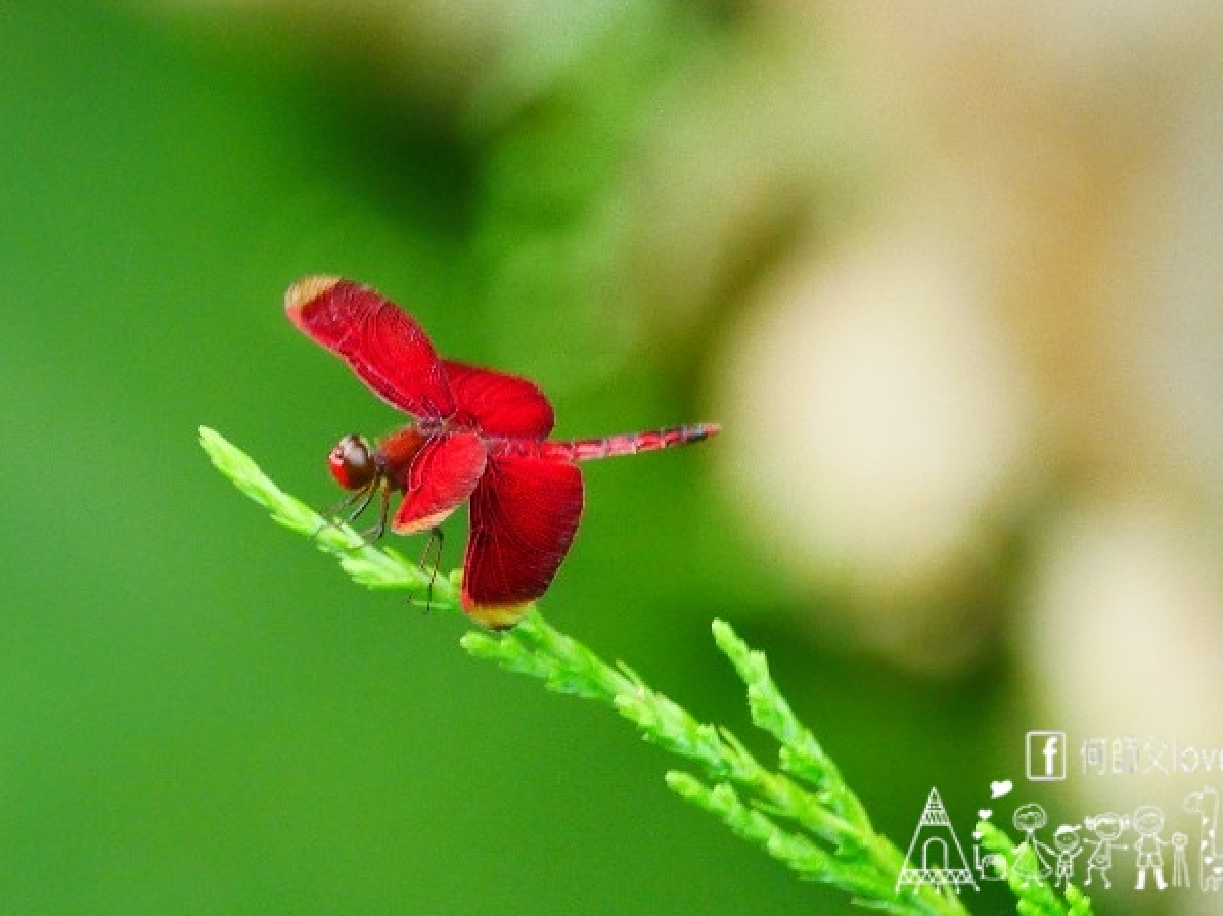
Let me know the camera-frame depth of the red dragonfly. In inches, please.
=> 9.7 in
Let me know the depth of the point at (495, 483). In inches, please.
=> 9.6 in
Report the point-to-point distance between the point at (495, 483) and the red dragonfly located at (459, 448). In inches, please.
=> 0.2 in
